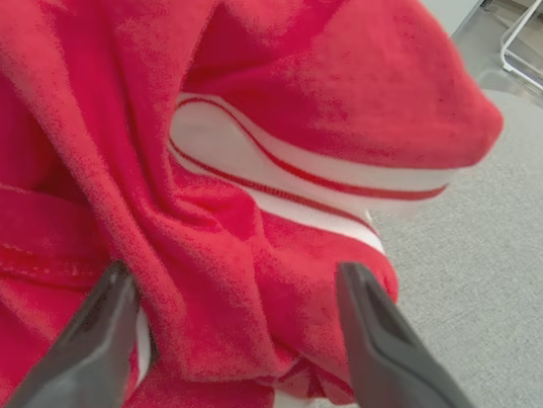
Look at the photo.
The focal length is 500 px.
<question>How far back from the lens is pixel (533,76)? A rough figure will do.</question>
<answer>I'd estimate 301 centimeters.</answer>
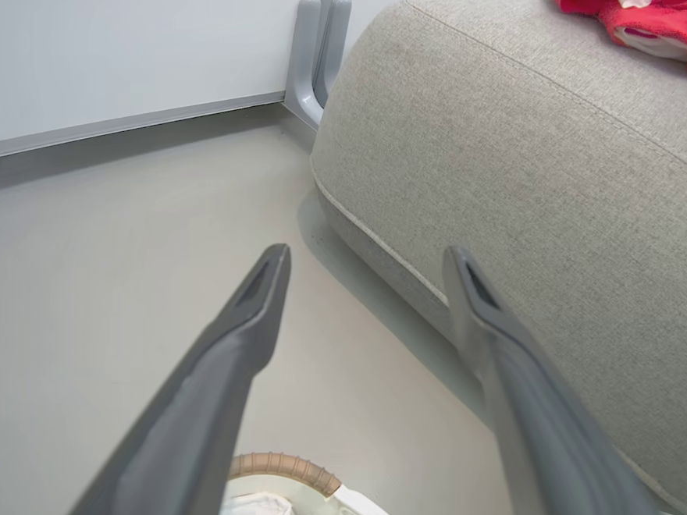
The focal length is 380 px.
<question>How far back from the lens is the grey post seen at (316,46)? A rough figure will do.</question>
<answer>I'd estimate 62 centimeters.</answer>
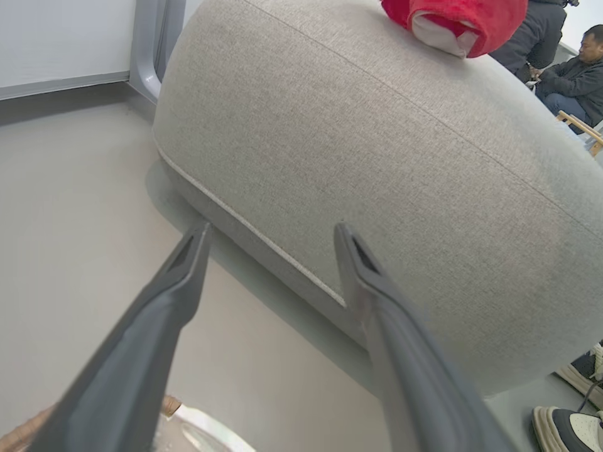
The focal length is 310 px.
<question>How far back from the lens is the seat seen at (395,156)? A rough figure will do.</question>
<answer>I'd estimate 28 centimeters.</answer>
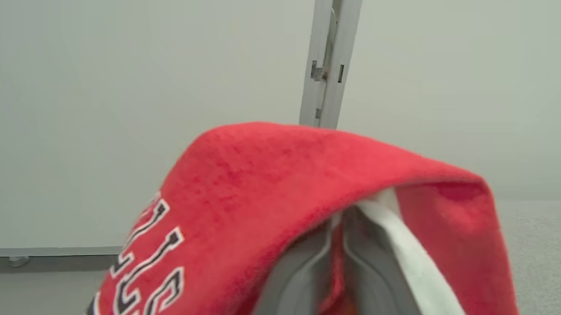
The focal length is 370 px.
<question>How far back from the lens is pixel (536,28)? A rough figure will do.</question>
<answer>I'd estimate 71 centimeters.</answer>
